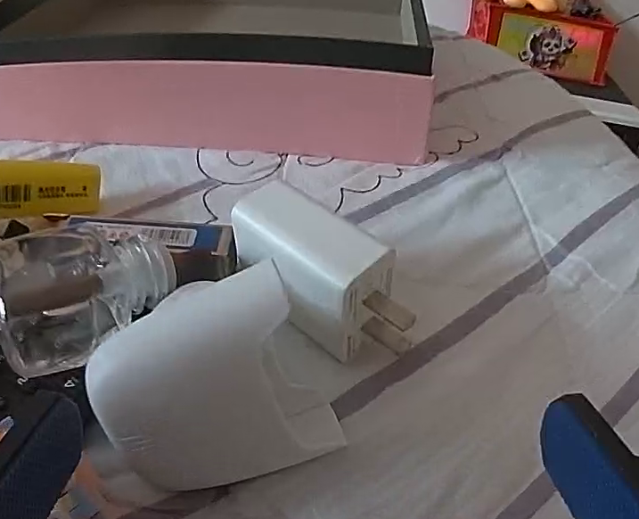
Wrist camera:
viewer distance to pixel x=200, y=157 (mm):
255
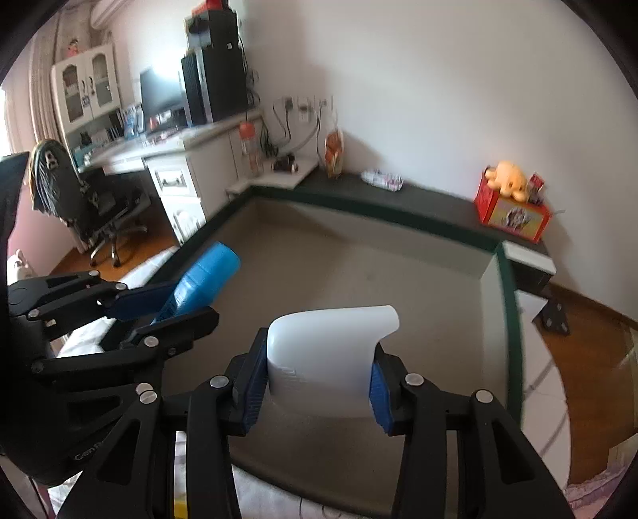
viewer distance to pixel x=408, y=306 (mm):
206
